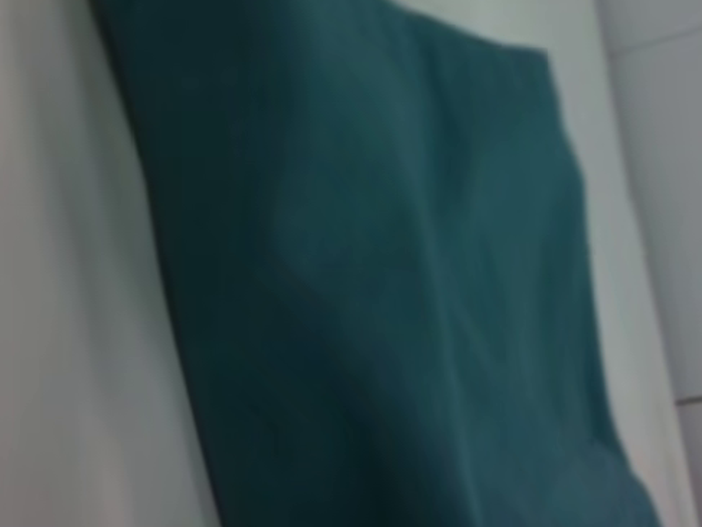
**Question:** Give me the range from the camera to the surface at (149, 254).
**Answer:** About 17.7 centimeters

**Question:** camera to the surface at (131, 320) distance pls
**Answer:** About 16.8 centimeters

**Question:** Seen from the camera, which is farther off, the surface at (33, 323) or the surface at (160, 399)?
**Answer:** The surface at (160, 399)

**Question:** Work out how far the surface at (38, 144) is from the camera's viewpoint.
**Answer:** About 15.4 centimeters

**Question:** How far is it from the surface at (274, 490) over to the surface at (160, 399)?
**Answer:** About 3.3 centimeters

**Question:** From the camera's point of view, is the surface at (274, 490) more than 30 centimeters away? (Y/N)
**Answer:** N

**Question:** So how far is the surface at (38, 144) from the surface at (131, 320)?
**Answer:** About 3.8 centimeters

